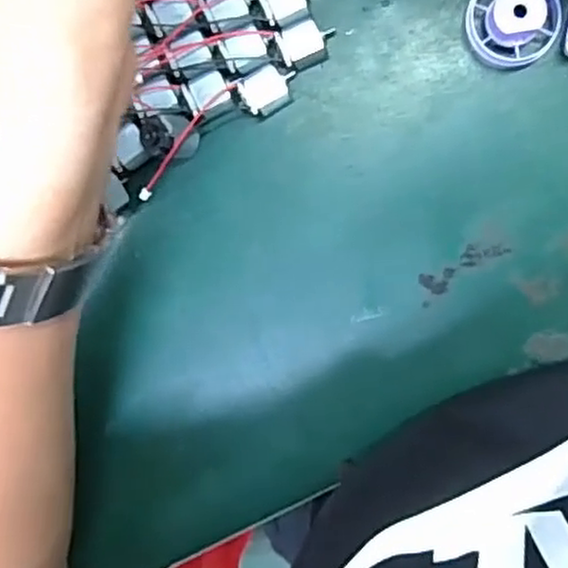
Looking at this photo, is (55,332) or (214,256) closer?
(55,332)

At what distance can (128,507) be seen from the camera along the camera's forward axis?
36.4 cm

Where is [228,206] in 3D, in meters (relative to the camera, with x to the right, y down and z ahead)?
(-0.027, -0.038, 0.340)

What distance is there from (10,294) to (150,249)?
138 millimetres

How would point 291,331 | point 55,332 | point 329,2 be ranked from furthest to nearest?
1. point 291,331
2. point 329,2
3. point 55,332

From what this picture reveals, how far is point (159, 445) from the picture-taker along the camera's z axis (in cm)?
35.6

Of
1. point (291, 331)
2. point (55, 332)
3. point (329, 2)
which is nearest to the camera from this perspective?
point (55, 332)

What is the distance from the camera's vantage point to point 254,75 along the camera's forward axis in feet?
1.03

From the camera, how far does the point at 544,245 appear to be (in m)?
0.32

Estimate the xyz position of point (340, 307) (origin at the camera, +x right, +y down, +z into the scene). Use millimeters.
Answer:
(28, 11, 343)

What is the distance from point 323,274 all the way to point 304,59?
102mm

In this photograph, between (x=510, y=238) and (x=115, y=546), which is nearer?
(x=510, y=238)

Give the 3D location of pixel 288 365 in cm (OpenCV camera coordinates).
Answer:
(0.3, 3.9, 35.0)

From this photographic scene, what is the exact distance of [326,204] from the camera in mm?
336

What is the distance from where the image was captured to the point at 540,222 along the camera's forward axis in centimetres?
31.8

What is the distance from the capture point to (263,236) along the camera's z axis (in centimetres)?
34.2

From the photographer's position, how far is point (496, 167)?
0.32 m

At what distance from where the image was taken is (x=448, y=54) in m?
0.31

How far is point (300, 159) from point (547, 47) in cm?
12.3

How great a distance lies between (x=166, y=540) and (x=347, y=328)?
13.9cm

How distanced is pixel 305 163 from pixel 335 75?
0.04 meters
